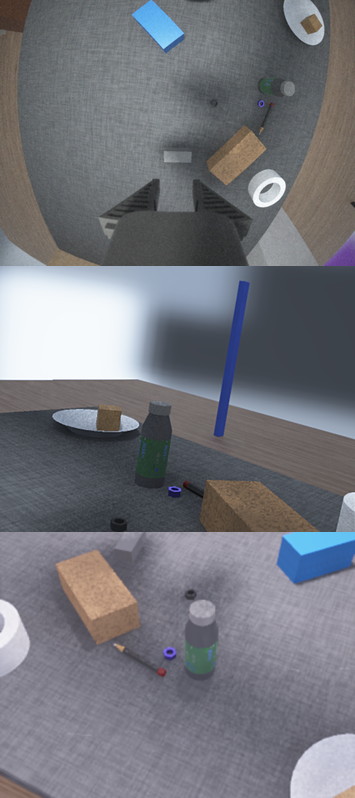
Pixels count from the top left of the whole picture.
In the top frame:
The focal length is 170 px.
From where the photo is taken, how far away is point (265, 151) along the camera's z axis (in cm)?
43.5

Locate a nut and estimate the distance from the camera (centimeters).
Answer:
(216, 104), 39.1 centimeters

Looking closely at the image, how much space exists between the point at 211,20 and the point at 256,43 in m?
0.129

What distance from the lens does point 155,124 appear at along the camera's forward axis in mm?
419

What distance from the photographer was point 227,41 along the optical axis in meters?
0.351

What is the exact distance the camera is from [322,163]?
4.136 ft

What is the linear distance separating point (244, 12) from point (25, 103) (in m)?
0.734

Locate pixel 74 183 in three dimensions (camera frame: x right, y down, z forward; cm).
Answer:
(-36.0, 17.7, 48.8)

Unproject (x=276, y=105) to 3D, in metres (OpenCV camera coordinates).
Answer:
(0.269, -0.075, 0.395)

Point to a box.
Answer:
[236,155]

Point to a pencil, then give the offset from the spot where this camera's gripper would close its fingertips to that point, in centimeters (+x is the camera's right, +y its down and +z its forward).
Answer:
(266, 117), offset (23.6, -8.8, 25.5)

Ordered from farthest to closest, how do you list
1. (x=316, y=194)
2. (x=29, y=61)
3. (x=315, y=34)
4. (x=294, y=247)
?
(x=316, y=194), (x=294, y=247), (x=29, y=61), (x=315, y=34)

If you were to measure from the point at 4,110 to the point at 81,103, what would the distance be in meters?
1.900

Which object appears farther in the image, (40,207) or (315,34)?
(40,207)

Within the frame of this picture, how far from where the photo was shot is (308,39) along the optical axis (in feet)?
1.041

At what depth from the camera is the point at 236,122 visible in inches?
16.22

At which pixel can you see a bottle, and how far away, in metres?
(275, 87), 0.298 metres

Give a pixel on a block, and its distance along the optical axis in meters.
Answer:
(177, 155), 0.417 meters

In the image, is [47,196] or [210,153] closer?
[210,153]

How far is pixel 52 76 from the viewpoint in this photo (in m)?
0.380

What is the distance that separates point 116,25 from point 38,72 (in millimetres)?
295

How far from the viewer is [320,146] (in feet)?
3.956
